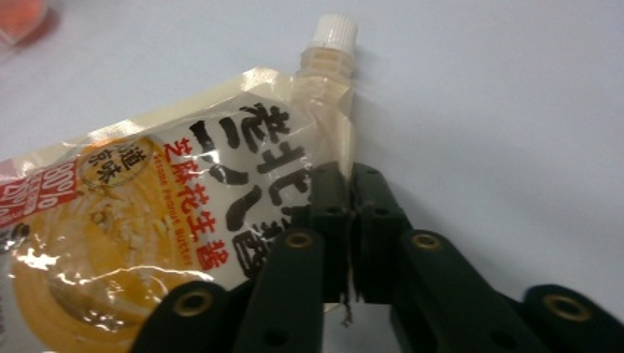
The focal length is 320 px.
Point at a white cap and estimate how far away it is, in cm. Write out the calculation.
Location: (336, 30)
Endpoints: (316, 28), (355, 37)
Size in pixels = √((355 - 316)² + (37 - 28)²) = 40 px
Real size ≈ 1.4 cm
Distance = focal length · real size / size in pixels = 320 · 1.4 / 40 = 11.2 cm
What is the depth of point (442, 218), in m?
0.109
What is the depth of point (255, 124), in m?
0.116
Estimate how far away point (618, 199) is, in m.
0.107
